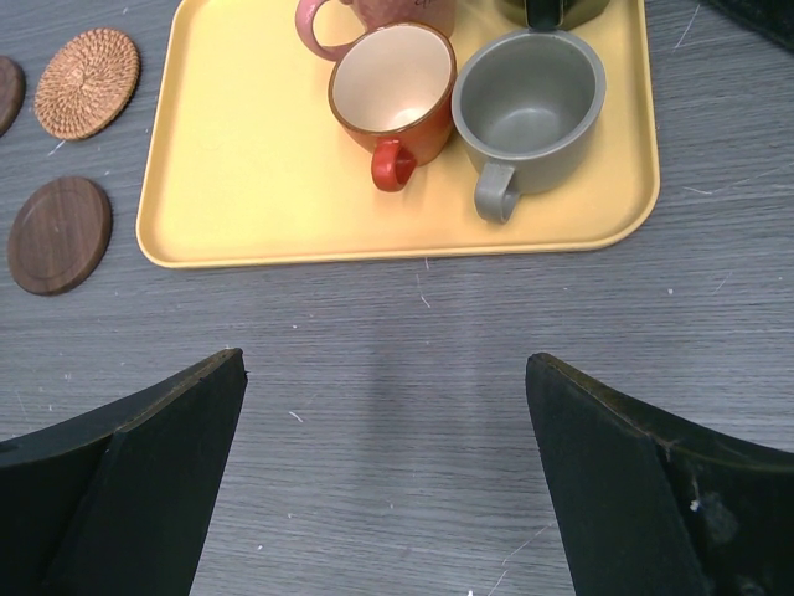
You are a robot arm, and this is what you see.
Prompt: Can I get the width of the grey cup at column 530, row 92 in inches? Return JSON.
Response: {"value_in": 2.3}

Prompt: For a two-finger grasp, how wide is the orange cup at column 390, row 87 in inches? Return JSON.
Response: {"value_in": 2.3}

Prompt: In terms of depth, which comes first from the camera: the square yellow tray or the brown coaster at column 87, row 86? Return JSON.
Response: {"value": "square yellow tray"}

